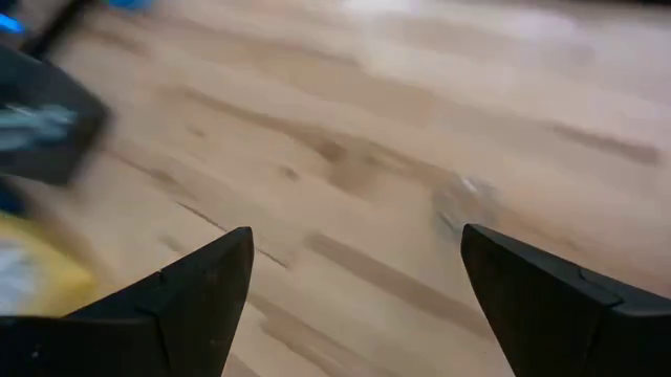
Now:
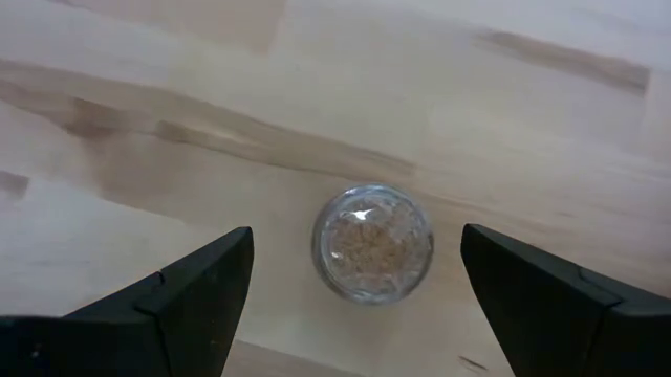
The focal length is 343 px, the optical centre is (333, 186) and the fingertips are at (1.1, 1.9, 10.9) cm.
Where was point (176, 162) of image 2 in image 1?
[374, 176]
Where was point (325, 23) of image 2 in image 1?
[457, 113]
